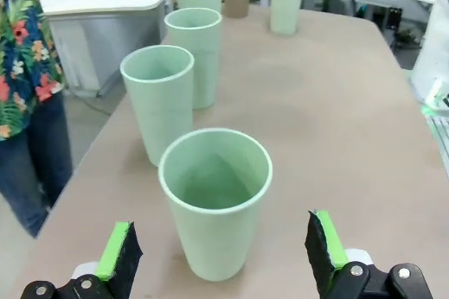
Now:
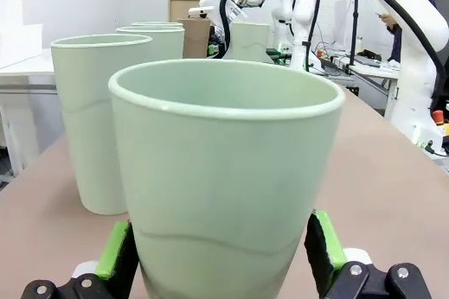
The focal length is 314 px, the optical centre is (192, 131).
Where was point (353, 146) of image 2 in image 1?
[361, 109]
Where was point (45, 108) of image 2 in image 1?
[95, 25]
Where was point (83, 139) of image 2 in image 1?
[148, 132]
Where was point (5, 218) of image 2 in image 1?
[95, 178]
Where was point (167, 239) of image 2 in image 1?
[195, 239]
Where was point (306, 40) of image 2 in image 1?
out of view
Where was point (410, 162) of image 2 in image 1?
[407, 131]
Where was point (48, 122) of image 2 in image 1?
[100, 37]
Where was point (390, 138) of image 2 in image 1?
[399, 102]
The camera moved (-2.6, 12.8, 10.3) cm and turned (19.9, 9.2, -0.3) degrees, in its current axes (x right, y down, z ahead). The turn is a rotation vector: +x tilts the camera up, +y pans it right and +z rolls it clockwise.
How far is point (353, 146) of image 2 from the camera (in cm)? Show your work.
In image 1: (361, 109)
Lens distortion: too large to triangulate
Estimated depth ≈ 45.2 cm
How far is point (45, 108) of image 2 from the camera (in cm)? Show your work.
In image 1: (95, 25)
Lens distortion: too large to triangulate
Estimated depth ≈ 197.1 cm
